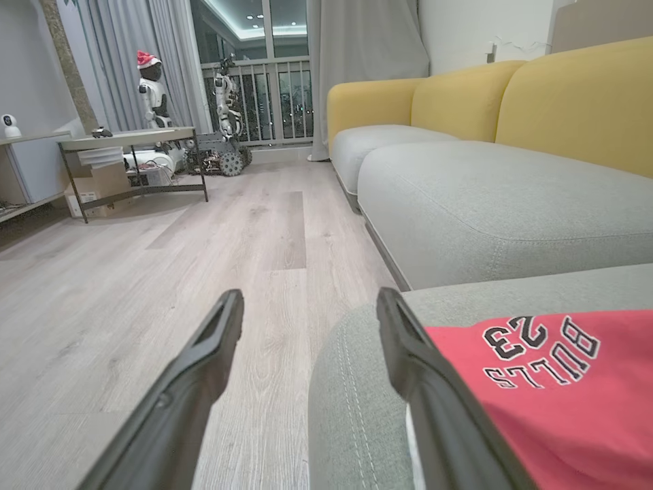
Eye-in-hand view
The range offset of the point at (272, 126) beyond the point at (162, 275) is 248 cm.
From the lens, the point at (194, 224) is about 178 cm away.
Checking the point at (303, 41) against the point at (501, 165), the one with less depth is the point at (501, 165).
Between the point at (303, 41) and the point at (501, 165), the distance is 323 cm.
Going straight from the point at (618, 233) to the point at (162, 275) covers 129 cm.
